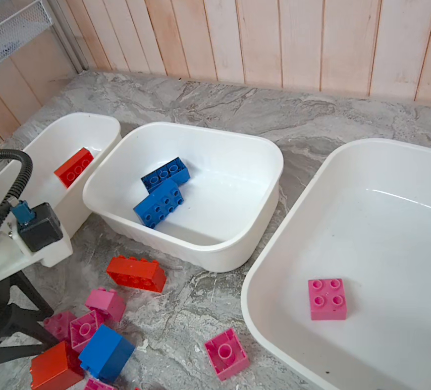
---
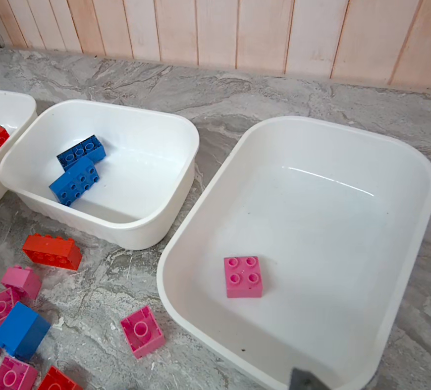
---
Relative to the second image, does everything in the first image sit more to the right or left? Right
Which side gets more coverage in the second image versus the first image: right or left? Right
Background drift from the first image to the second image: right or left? Left
